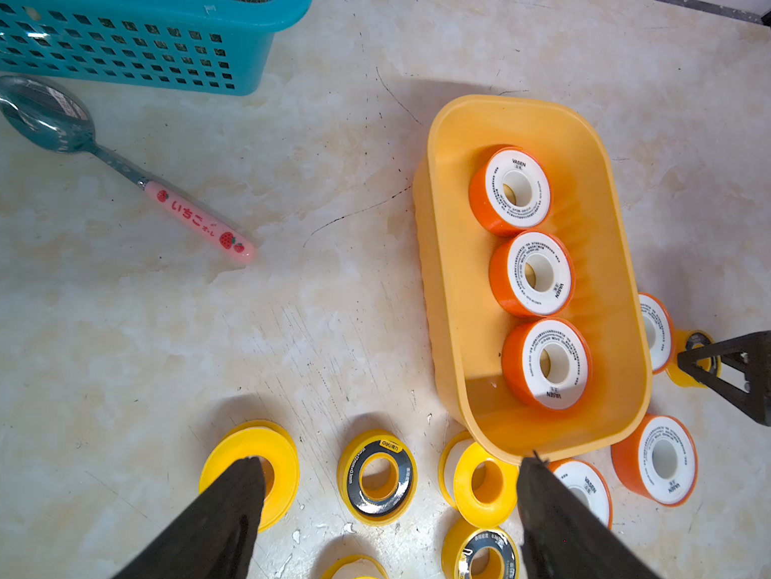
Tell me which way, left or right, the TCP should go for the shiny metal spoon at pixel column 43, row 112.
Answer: left
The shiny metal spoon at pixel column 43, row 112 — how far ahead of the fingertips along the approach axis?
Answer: 172 mm
